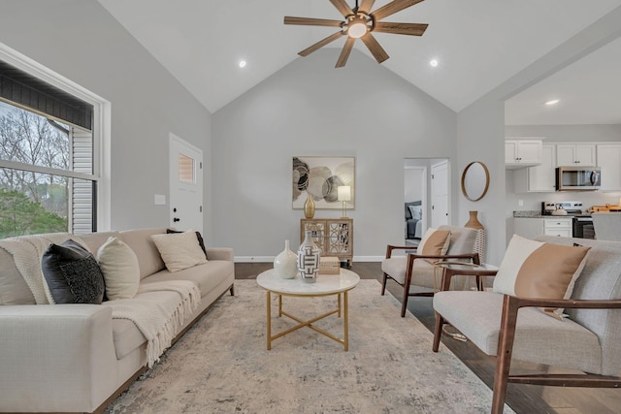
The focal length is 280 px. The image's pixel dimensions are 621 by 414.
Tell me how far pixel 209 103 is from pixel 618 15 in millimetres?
5002

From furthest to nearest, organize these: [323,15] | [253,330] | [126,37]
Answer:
[323,15], [126,37], [253,330]

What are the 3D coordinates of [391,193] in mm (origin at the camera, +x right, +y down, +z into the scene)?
(1494, -251, 5188)

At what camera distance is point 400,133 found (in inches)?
205

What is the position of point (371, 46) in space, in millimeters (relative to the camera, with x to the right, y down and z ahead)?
(630, -1673, 2922)

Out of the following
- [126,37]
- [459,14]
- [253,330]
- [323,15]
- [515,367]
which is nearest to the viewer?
[515,367]

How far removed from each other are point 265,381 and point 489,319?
125 cm

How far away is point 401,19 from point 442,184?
2989 mm

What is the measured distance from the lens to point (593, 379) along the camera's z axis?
1245mm

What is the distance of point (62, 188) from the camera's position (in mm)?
2295

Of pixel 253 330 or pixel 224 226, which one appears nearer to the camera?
pixel 253 330

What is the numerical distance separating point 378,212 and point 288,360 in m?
3.75

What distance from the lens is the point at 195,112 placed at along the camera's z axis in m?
4.45

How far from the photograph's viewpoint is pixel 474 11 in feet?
10.8

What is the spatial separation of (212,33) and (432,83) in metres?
3.60

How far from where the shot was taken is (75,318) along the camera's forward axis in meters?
1.19

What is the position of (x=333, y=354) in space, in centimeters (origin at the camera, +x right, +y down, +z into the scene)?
(15, 100, 190)

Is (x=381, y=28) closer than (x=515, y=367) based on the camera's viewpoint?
No

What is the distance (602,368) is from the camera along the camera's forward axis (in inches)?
49.2

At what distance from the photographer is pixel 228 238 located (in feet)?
17.0

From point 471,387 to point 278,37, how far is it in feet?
15.4

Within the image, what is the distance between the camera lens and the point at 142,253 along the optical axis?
2.40 meters

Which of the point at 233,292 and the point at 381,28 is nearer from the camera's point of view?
the point at 381,28
